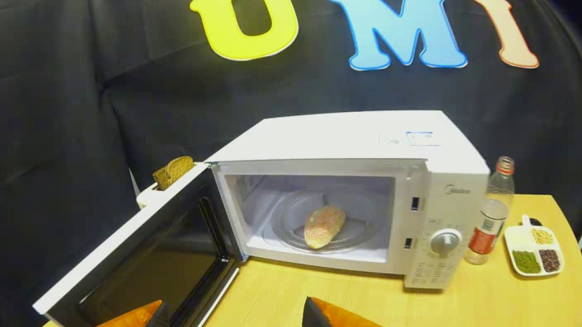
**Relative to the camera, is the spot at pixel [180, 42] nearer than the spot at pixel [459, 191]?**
No

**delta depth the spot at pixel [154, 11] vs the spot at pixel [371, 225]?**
Around 214 mm, I think.

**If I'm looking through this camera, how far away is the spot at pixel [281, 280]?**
430 mm, roughly.

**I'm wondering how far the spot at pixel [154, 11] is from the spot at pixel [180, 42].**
About 191 mm, straight-line.

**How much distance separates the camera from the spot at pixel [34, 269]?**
The camera is 642 mm from the spot at pixel [34, 269].

